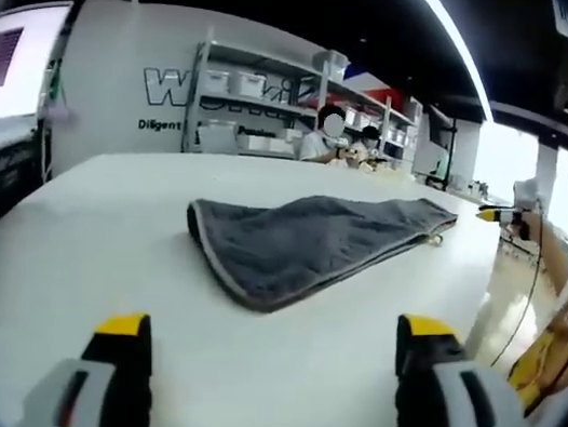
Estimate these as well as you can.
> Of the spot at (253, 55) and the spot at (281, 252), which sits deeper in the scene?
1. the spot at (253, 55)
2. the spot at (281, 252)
1
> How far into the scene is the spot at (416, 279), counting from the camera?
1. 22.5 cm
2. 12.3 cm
1
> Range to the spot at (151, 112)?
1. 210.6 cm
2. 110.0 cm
1
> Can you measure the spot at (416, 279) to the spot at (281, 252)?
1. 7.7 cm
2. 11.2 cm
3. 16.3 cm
3
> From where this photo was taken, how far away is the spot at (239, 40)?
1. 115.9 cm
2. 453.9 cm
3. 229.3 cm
3
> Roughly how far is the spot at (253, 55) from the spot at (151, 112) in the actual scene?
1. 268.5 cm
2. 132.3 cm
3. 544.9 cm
2
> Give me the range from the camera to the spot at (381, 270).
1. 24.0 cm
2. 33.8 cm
1
